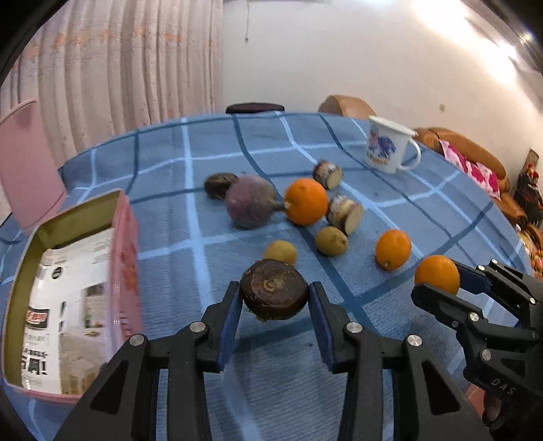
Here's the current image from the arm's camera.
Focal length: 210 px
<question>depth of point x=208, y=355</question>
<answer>6.5 centimeters from the camera.</answer>
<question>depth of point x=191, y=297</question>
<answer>14.6 centimeters from the camera.</answer>
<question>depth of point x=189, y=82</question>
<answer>149.9 centimeters from the camera.</answer>
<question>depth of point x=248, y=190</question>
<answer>18.2 centimeters from the camera.</answer>
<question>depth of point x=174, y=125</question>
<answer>34.4 centimeters from the camera.</answer>
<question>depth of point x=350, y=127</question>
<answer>44.6 centimeters from the camera.</answer>
